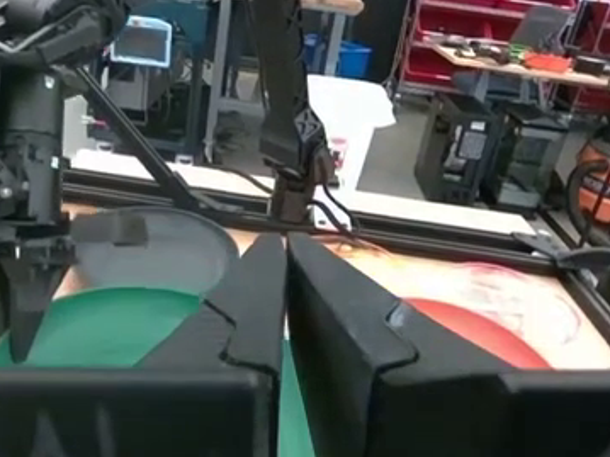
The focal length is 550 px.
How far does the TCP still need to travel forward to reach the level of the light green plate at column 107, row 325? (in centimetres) Approx. 30.0 centimetres
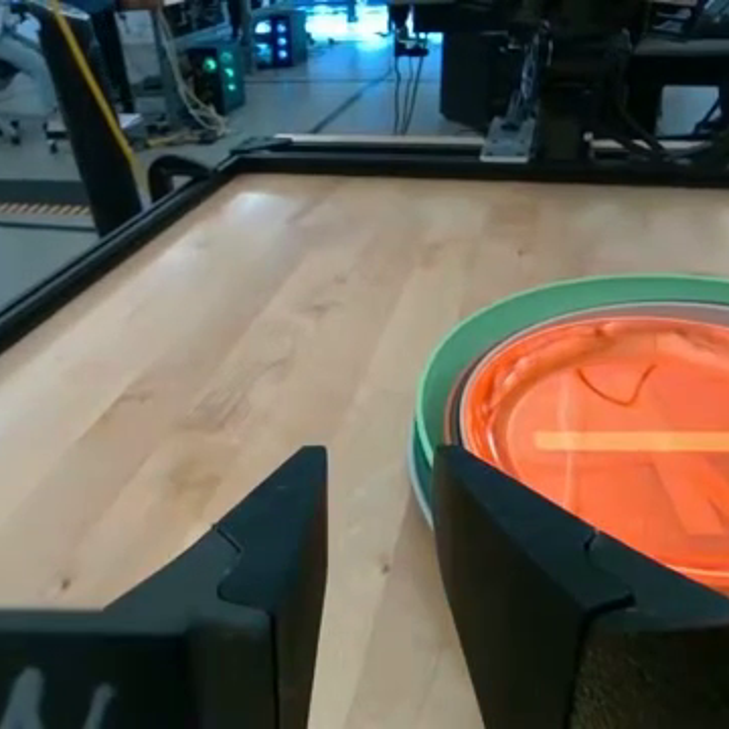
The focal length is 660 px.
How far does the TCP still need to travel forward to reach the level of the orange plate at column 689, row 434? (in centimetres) Approx. 15.5 centimetres
